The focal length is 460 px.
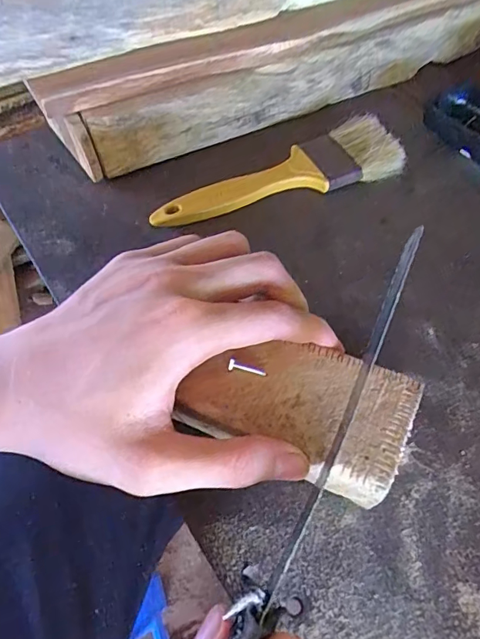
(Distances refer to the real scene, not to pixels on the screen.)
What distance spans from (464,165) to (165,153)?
210mm

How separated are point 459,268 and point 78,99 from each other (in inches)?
10.07

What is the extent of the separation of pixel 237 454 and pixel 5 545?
0.252 metres

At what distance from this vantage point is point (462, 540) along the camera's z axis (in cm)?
19.8

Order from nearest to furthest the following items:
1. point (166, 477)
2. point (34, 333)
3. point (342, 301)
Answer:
1. point (166, 477)
2. point (34, 333)
3. point (342, 301)

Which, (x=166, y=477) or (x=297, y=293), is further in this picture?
(x=297, y=293)

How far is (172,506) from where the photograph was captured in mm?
359

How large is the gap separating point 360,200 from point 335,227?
0.029m

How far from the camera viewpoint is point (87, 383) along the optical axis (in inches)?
6.81

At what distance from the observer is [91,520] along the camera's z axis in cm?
34.7

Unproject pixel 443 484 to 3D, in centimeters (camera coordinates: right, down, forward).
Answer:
(9.3, 7.5, 21.1)

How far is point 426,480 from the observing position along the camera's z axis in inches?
8.32

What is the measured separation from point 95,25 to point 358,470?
0.297 meters

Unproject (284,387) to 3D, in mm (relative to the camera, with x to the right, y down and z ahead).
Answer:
(19, 30, 204)

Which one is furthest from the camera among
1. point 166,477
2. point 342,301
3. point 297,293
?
point 342,301

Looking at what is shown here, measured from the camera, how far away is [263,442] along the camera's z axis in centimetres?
18.3

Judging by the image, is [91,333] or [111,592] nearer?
[91,333]

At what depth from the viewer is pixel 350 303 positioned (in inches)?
10.80

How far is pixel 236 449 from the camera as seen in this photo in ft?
0.584

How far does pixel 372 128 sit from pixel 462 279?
0.129m

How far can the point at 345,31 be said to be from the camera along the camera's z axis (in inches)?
13.42

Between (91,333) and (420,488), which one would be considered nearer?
(91,333)

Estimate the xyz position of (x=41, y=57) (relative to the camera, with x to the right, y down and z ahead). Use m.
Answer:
(-0.120, -0.158, 0.279)
